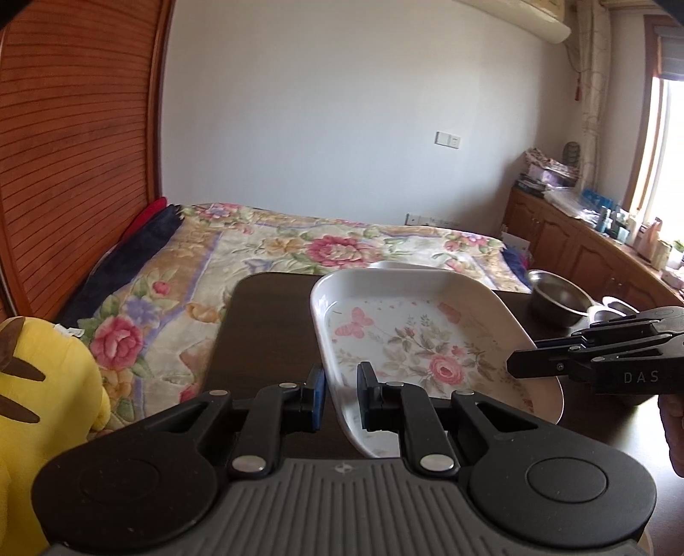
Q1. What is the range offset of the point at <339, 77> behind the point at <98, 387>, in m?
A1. About 1.17 m.

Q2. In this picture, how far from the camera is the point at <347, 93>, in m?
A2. I'd estimate 1.60 m.

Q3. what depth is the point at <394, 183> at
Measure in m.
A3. It's about 1.94 m away.

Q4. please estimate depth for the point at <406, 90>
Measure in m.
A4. The point at <406, 90> sits about 1.61 m away.

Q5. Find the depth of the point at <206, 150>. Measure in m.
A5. The depth is 1.70 m.

